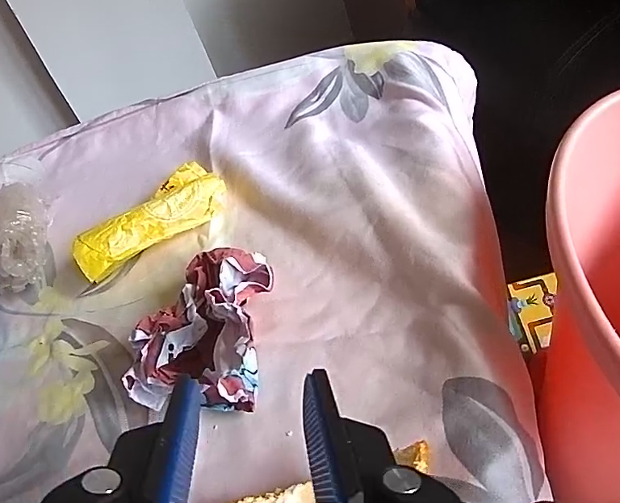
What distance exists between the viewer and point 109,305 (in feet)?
0.85

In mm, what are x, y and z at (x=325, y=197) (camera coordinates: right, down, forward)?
(8, -29, 261)

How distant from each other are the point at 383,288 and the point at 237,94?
0.20 meters

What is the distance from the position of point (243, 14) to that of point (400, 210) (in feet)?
3.48

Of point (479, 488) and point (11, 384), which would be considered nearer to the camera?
point (479, 488)

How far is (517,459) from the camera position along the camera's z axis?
148 mm

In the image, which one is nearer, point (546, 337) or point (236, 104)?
point (236, 104)

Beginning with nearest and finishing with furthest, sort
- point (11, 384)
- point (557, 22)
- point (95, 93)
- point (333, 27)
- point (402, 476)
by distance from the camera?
1. point (402, 476)
2. point (11, 384)
3. point (557, 22)
4. point (95, 93)
5. point (333, 27)

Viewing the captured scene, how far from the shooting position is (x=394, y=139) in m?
0.28

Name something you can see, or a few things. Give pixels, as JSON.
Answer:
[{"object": "crumpled printed wrapper", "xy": [203, 334]}]

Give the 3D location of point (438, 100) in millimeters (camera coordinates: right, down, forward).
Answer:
(83, -95, 299)

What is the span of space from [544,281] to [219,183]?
0.32 meters

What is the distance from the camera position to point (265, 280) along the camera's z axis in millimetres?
196

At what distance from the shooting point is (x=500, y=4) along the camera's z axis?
0.65 meters

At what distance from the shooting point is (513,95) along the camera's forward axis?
550 millimetres

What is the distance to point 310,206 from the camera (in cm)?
26.1

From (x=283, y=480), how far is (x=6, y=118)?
0.98 m

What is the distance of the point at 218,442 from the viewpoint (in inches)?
7.49
